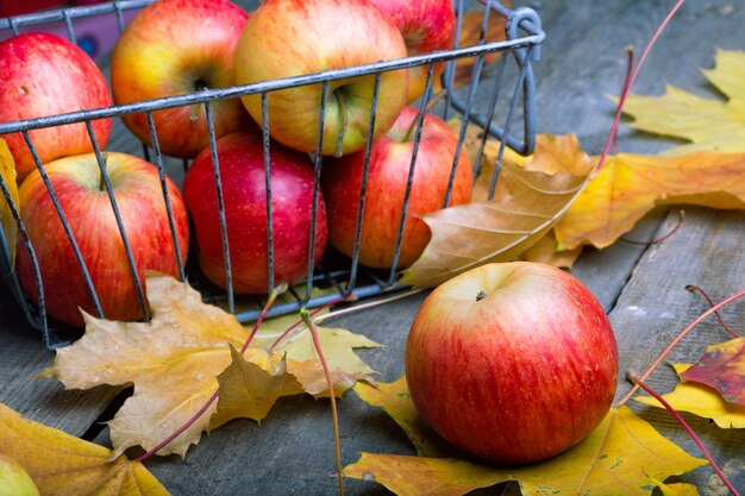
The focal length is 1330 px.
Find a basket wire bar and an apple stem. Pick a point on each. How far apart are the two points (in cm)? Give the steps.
Basket wire bar: at (363, 192), depth ≈ 57.4 cm
Apple stem: at (343, 127), depth ≈ 56.9 cm
Difference across the image ≈ 2.9 cm
Depth difference = 57.4 − 56.9 = 0.5 cm
Total distance = √(difference across the image² + depth difference²) = √(2.9² + 0.5²) = 2.9 cm
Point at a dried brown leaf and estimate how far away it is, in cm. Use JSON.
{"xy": [505, 213], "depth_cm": 59.0}
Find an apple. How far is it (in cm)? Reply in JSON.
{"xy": [512, 362], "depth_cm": 47.5}
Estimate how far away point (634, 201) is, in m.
0.640
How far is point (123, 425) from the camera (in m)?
0.499
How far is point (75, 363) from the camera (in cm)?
52.4
